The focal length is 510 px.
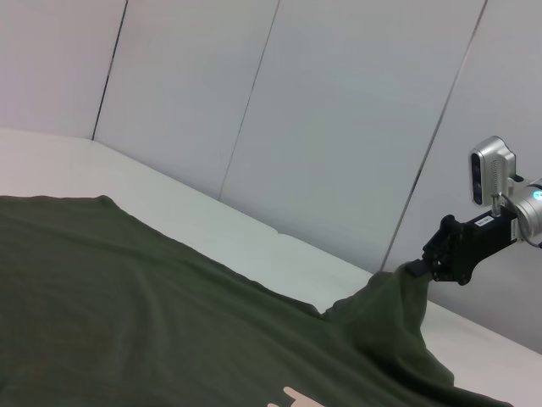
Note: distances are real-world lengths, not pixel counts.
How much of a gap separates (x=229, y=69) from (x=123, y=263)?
2.031 ft

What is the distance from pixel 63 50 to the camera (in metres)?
1.11

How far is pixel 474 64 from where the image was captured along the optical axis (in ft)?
2.85

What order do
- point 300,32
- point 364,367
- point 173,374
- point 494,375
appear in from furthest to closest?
1. point 300,32
2. point 494,375
3. point 364,367
4. point 173,374

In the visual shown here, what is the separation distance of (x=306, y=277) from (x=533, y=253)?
373 mm

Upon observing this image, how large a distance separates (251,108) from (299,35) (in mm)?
173

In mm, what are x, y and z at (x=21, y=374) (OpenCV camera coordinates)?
(-166, 114, 354)

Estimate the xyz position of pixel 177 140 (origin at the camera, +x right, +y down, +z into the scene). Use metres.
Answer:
(-0.198, -0.150, 1.165)

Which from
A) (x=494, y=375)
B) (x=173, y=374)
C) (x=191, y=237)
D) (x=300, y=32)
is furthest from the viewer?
(x=300, y=32)

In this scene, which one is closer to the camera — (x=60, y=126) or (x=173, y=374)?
(x=173, y=374)

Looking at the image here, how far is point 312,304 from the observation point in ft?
2.19

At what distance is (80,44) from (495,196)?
0.92m

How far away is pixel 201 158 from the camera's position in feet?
3.74

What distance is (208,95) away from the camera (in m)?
1.12

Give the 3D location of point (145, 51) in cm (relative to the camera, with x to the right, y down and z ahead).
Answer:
(-27.5, -35.6, 118.9)

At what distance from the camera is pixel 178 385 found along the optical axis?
400 mm

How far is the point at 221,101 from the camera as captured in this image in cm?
110.8

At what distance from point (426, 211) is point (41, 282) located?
2.148 feet

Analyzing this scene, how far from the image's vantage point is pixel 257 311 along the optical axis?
0.58 m

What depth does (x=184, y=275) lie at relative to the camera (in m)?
0.62

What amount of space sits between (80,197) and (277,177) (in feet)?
1.34

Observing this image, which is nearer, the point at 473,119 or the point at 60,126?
the point at 473,119
